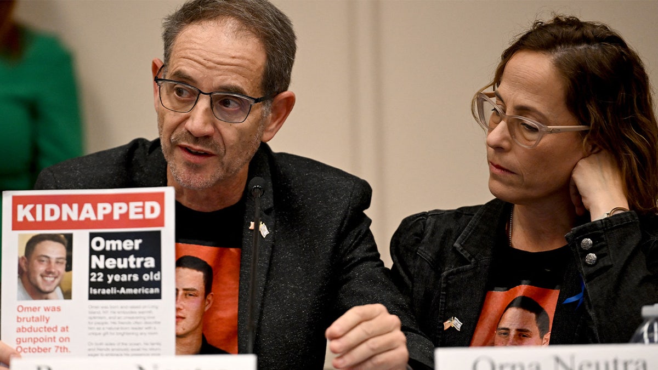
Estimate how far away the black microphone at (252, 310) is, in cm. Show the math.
Edges: (258, 176), (253, 351)
Real size across the line of sight: about 25.3 cm
Size in pixels = sqrt((258 - 253)^2 + (351 - 176)^2) = 175 px
Focal length: about 2480 px
Distance from the camera = focal length * real size / size in pixels = 2480 * 25.3 / 175 = 358.5 cm
